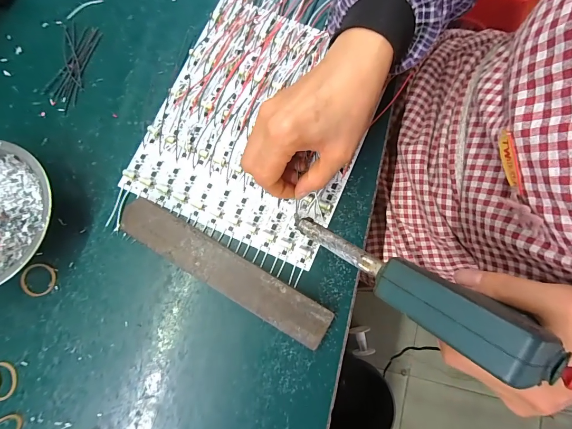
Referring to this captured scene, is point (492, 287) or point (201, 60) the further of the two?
point (201, 60)

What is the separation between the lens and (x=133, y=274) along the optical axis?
0.272 m

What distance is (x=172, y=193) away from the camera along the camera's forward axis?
11.15 inches

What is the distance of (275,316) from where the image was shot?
0.821 feet

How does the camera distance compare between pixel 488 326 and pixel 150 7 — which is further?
pixel 150 7

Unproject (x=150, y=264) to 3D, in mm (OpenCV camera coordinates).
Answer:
(-122, 45, 274)

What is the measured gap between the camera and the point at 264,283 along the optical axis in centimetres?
25.4

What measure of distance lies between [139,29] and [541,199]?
394 millimetres

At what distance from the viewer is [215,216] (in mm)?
280

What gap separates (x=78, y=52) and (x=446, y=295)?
1.314ft

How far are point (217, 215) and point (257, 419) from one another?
0.175 meters

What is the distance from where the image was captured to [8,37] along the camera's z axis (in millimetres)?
319

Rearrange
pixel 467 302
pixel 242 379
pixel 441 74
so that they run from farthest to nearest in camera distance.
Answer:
pixel 441 74 → pixel 242 379 → pixel 467 302

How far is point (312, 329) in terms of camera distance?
248 mm

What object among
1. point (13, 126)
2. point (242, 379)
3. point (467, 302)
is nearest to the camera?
point (467, 302)

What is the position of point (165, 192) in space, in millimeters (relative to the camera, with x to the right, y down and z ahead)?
(-112, -21, 284)

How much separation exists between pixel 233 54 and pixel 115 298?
10.14 inches

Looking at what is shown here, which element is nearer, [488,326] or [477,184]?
[488,326]

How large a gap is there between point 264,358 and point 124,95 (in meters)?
0.288

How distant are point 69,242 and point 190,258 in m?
0.119

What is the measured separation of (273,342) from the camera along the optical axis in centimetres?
26.1

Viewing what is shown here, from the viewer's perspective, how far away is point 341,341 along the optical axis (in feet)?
0.861

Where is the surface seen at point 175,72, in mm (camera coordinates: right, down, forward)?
(-114, -146, 312)
